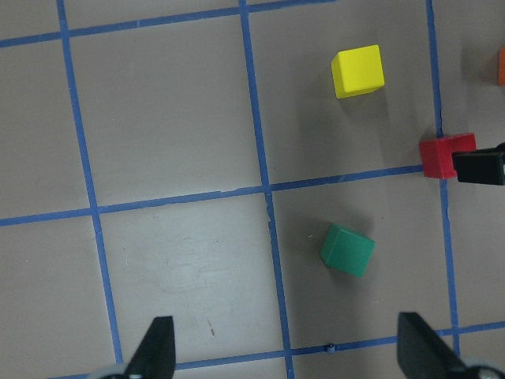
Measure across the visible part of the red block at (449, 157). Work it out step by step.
Physical span ≈ 5.0 cm
Edges: (446, 137), (453, 177)
Span in pixels = √((453 − 446)² + (177 − 137)²) = 41 px
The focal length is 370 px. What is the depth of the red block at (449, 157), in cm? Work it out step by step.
Distance = focal length × physical span / span in pixels = 370 × 5.0 / 41 = 45.1 cm
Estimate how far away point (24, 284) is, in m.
0.51
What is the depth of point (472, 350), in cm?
52.3
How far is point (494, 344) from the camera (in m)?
0.52
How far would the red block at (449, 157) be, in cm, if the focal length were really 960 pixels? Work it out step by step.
Distance = focal length × physical span / span in pixels = 960 × 5.0 / 41 = 117.1 cm
